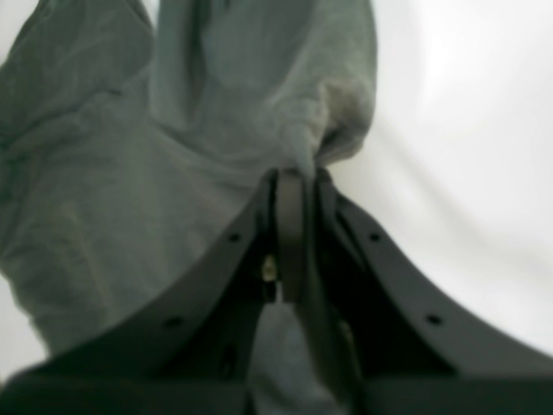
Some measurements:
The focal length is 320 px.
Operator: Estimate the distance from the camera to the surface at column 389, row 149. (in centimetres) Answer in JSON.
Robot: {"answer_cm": 14.3}
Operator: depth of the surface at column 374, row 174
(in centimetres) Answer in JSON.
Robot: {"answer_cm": 14.5}
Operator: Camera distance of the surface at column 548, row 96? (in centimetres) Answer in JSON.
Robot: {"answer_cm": 11.1}
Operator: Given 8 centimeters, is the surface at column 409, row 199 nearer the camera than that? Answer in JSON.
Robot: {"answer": false}
